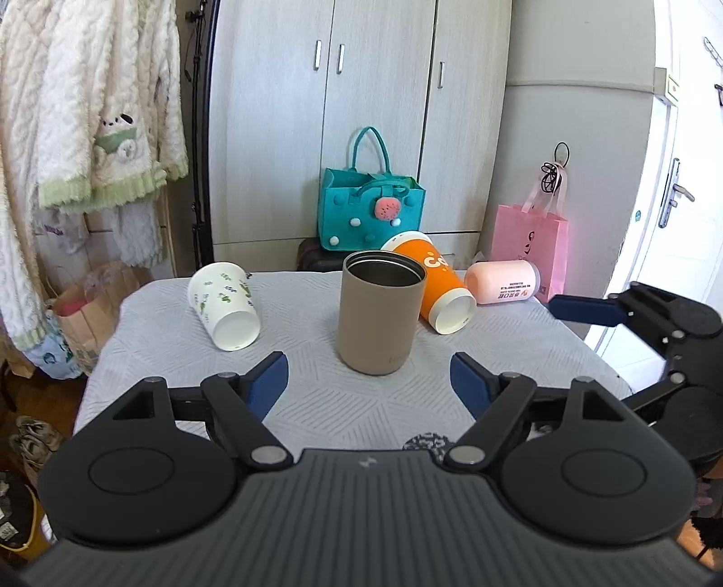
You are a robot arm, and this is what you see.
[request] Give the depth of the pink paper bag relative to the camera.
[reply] The depth is 995 mm.
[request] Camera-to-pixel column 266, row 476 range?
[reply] Looks like 51 mm.
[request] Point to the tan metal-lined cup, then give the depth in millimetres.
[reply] column 378, row 316, 283 mm
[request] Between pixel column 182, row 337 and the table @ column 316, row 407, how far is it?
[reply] Estimated: 173 mm.
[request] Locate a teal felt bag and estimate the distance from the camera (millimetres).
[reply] column 371, row 212, 917 mm
